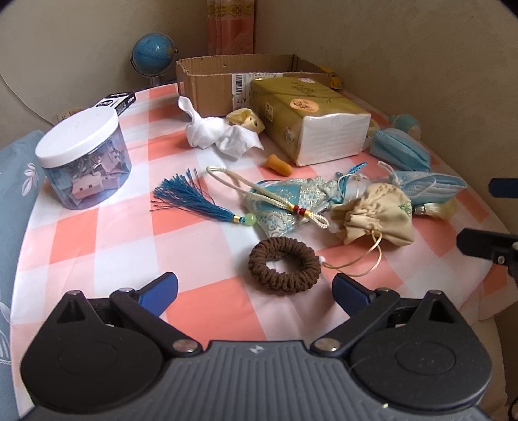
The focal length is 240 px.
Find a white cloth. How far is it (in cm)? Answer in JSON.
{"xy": [220, 134], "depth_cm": 25.3}
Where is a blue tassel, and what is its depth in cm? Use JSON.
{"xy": [195, 200], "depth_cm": 20.6}
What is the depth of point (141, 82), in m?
1.02
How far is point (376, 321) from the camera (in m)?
0.07
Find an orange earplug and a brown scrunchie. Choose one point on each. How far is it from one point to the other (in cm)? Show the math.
Orange earplug: at (280, 164), depth ≈ 23.4 cm
Brown scrunchie: at (284, 266), depth ≈ 16.8 cm
Offset across the image ≈ 8.6 cm
Depth offset = 23.4 - 16.8 = 6.6 cm
Total distance = √(offset across the image² + depth offset²) = √(8.6² + 6.6²) = 10.8 cm
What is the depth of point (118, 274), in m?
0.16
